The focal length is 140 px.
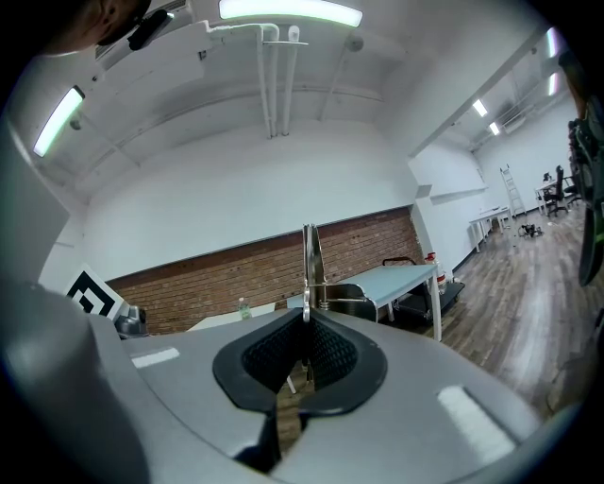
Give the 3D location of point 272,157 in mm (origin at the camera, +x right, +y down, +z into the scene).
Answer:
(-367, -956, 1524)

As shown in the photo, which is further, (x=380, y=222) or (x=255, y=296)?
(x=380, y=222)

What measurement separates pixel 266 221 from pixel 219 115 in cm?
146.8

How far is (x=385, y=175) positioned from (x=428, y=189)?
30.06 inches

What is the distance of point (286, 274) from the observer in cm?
144.6

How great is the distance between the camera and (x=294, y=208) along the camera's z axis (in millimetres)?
1447

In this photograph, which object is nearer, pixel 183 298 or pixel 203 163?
pixel 183 298

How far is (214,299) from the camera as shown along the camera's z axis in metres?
1.27

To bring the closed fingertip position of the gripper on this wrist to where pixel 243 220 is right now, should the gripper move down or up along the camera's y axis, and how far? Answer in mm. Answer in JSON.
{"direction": "up", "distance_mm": 230}

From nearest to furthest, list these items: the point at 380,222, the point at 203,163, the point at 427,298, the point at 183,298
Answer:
the point at 427,298 → the point at 183,298 → the point at 203,163 → the point at 380,222

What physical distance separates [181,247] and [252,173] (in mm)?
1085

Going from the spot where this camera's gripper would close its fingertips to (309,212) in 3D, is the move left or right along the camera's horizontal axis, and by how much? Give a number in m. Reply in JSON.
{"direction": "right", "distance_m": 0.066}

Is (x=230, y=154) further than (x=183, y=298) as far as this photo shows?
Yes

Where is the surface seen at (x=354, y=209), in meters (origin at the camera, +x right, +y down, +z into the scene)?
(0.585, -0.335, 1.562)

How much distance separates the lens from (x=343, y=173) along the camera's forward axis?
5.362 ft

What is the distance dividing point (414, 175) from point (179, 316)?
3.44 m

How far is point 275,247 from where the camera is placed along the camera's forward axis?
58.22 inches

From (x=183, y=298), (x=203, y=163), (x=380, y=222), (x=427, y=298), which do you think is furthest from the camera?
(x=380, y=222)

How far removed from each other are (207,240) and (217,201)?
0.41 metres

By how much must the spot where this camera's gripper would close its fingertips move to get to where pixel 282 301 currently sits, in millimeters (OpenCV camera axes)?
(-206, 588, 1272)

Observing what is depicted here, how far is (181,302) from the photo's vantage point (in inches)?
46.93

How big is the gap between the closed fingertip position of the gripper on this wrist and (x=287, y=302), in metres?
1.28

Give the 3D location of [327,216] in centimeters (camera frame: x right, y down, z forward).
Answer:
(26.2, -23.1, 149.2)

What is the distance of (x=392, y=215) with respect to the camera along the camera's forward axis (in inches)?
71.04

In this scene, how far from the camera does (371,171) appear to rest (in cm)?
172.1

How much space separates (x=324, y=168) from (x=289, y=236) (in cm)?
91.7

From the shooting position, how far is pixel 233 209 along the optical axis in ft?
4.40
